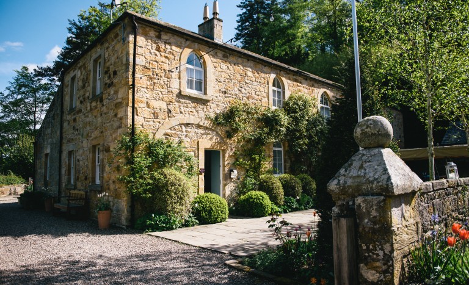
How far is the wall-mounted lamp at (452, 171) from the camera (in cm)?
684.8
